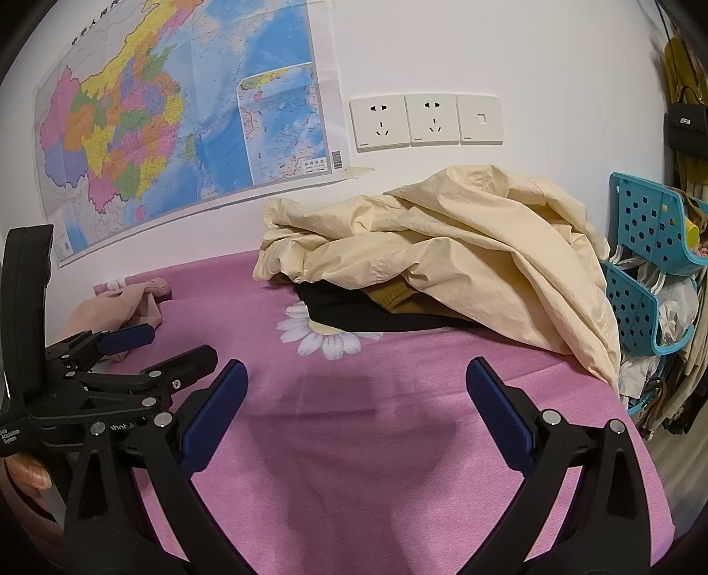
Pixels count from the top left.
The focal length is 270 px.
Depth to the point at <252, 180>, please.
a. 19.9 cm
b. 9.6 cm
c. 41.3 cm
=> c
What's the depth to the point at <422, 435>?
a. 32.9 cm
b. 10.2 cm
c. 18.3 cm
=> c
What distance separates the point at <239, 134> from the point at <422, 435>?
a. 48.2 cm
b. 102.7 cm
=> a
